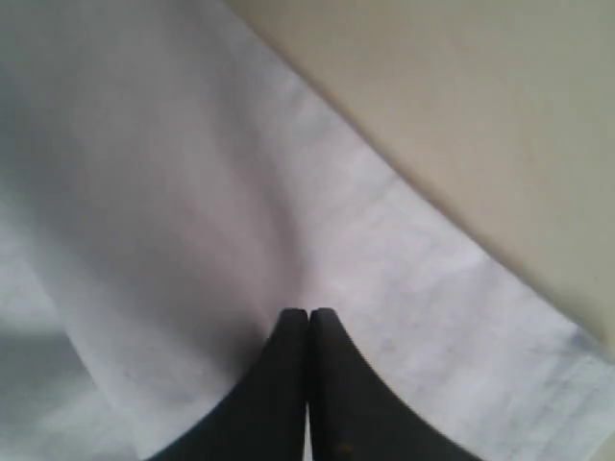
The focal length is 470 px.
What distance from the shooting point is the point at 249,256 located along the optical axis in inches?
5.63

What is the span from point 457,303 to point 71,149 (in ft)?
0.41

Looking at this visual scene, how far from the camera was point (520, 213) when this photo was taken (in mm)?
158

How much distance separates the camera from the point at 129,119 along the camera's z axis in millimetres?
137

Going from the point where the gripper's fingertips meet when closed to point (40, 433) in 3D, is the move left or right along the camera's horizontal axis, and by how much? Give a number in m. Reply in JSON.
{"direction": "left", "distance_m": 0.072}

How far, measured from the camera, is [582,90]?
6.46 inches

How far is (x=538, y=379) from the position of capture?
15.5 centimetres

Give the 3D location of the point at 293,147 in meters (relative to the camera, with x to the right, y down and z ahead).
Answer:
(-0.004, -0.020, 0.146)

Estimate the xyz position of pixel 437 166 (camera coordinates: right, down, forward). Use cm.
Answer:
(4.3, -1.5, 15.4)

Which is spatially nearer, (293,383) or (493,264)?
(293,383)

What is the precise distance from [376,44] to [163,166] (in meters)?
0.08

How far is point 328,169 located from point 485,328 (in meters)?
0.07

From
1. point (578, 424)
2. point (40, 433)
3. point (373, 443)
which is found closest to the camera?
point (373, 443)

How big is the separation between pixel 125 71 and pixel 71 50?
0.01 m

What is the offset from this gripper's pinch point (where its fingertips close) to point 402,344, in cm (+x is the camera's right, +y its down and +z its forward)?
(2.8, 0.8, 2.8)

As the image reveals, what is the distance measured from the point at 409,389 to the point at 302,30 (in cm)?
11.7

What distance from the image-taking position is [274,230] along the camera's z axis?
0.14 metres

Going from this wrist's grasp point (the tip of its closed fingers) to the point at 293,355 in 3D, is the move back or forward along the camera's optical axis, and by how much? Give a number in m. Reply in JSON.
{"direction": "back", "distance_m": 0.029}

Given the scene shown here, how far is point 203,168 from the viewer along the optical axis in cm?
14.2

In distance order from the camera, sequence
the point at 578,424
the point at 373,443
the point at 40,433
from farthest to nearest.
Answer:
the point at 578,424
the point at 40,433
the point at 373,443

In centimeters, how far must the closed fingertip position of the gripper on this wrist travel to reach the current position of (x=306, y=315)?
1.3

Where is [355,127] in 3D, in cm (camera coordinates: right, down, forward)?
(1.6, -2.7, 15.1)

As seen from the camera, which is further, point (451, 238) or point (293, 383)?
point (451, 238)

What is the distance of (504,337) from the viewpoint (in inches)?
6.08

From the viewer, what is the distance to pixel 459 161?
15.6 cm

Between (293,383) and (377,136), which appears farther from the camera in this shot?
(377,136)

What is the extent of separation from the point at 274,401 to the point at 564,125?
0.14 metres
